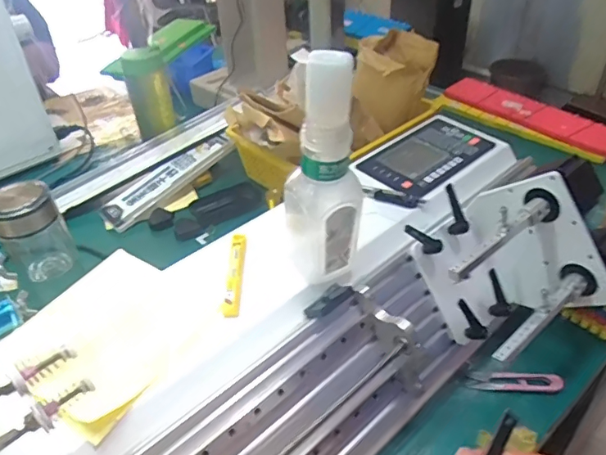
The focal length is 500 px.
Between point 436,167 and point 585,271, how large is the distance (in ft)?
0.65

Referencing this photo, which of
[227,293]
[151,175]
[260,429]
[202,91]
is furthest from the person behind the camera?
[202,91]

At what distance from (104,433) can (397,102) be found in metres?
0.65

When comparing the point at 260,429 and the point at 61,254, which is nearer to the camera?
the point at 260,429

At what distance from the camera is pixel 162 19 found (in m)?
2.47

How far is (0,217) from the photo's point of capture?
52.6 cm

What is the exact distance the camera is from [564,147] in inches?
33.99

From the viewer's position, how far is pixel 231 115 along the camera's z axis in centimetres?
74.9

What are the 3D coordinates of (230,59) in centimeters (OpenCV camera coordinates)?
(-13.8, -32.0, 95.8)

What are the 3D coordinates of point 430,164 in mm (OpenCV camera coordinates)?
(154, -77, 608)

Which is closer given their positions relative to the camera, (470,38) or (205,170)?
(205,170)

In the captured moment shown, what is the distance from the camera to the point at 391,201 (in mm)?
559

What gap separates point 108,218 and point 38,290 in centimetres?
18.9

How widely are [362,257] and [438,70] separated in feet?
6.46

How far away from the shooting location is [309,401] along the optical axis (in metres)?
0.42

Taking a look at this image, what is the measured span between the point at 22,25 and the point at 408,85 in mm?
632

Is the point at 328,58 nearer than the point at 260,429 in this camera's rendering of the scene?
Yes

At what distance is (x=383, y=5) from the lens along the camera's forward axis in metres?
2.41

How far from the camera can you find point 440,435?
493 millimetres

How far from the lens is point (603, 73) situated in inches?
71.50

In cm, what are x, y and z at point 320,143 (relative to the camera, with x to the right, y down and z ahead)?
(1.4, -6.5, 39.2)

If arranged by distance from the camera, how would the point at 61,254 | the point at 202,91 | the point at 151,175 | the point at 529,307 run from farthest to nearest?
the point at 202,91 > the point at 151,175 > the point at 61,254 > the point at 529,307

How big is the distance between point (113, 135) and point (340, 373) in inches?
29.40
